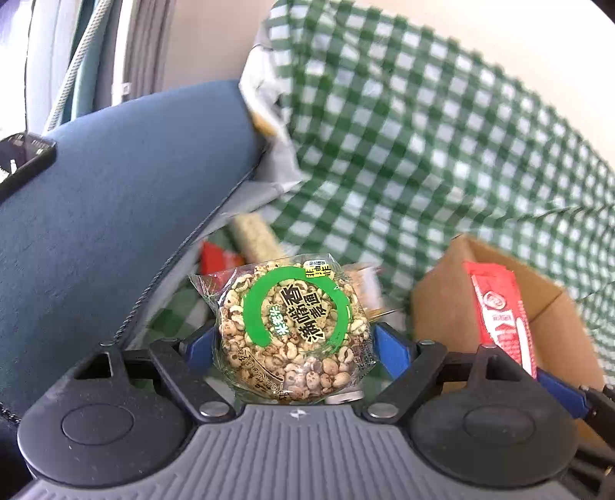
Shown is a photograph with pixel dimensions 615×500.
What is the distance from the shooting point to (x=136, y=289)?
0.227 m

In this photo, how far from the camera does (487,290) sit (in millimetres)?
266

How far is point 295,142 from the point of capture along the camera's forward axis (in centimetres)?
53.2

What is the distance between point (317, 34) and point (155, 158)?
0.407 metres

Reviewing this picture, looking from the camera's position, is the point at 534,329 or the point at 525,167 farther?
the point at 525,167

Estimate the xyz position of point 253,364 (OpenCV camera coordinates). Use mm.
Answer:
(-21, 47, 120)

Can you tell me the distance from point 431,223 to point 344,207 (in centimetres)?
20.2

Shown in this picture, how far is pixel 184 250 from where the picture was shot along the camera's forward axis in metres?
0.323

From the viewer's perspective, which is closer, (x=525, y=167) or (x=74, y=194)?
(x=74, y=194)

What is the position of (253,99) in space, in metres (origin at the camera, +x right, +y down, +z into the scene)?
(-0.075, -0.257, 0.409)

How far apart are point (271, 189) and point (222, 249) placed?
0.468 feet

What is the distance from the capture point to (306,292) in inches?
5.30

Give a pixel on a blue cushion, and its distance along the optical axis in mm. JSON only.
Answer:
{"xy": [115, 212], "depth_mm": 182}

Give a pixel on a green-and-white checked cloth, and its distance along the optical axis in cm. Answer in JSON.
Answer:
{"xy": [423, 154], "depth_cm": 49.8}

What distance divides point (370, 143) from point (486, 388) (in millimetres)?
526

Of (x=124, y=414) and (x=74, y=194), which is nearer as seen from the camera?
(x=124, y=414)

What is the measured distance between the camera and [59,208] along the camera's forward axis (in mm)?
138

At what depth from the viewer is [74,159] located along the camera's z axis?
157 mm

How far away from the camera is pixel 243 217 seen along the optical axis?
14.61 inches
